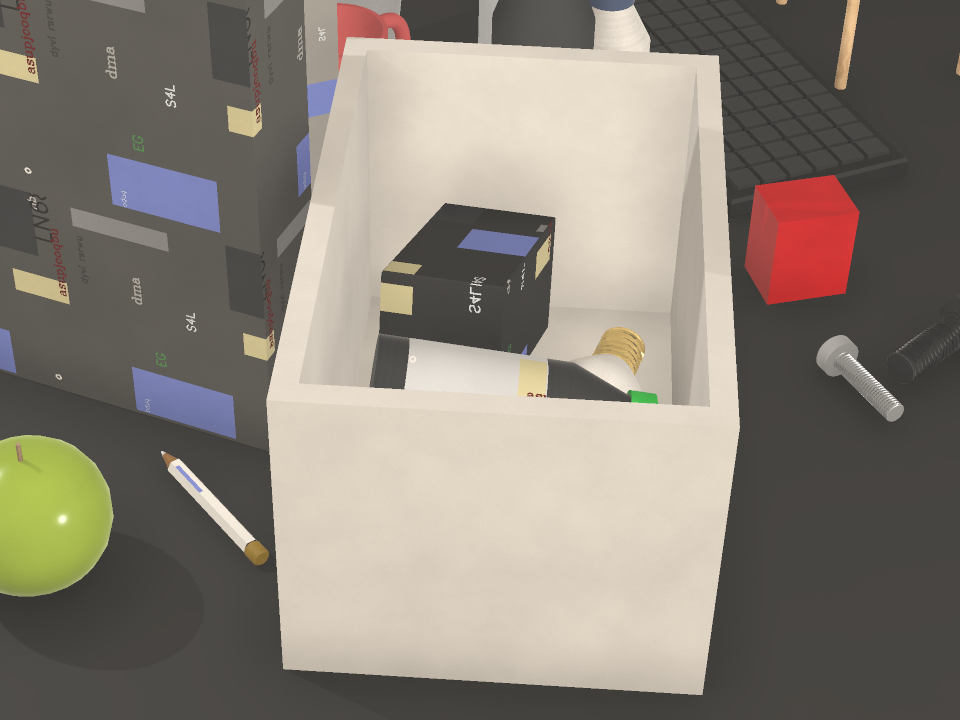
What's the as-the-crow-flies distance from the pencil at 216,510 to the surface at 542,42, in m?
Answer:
about 0.329 m
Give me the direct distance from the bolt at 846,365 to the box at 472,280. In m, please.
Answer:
about 0.239 m
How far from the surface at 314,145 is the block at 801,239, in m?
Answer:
about 0.285 m
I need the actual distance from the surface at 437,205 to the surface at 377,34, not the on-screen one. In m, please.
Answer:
about 0.189 m
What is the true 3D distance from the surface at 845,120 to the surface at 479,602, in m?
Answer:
about 0.528 m
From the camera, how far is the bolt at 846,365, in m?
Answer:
about 1.113 m
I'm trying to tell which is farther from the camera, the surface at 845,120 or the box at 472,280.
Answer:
the surface at 845,120
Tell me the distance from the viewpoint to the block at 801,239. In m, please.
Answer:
about 1.153 m
